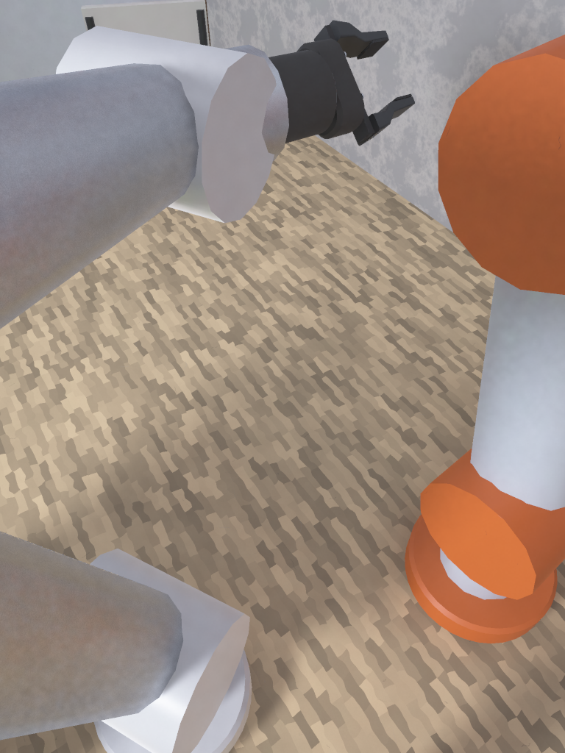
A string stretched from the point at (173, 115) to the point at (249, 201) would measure 11.1 cm.
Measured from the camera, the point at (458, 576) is 53.7 cm away.
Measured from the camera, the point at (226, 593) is 58.1 cm away.
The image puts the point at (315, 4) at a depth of 102.7 cm.
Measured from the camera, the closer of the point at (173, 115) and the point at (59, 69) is the point at (173, 115).
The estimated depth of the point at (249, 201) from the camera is 40.8 cm.
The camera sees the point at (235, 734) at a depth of 47.9 cm.
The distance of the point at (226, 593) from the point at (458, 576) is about 22.7 cm.
